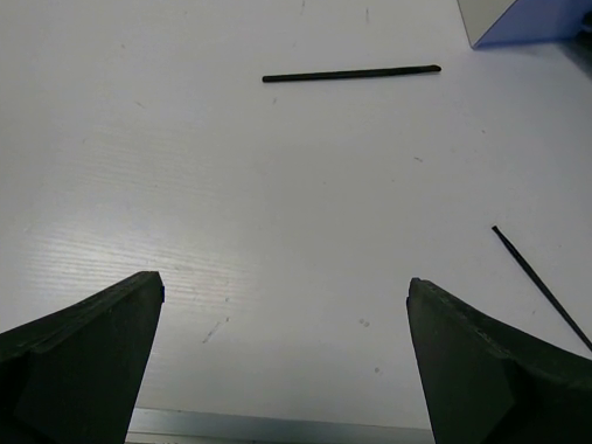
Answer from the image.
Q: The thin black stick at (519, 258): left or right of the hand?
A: right
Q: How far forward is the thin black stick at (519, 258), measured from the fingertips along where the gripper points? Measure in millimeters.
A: approx. 173 millimeters
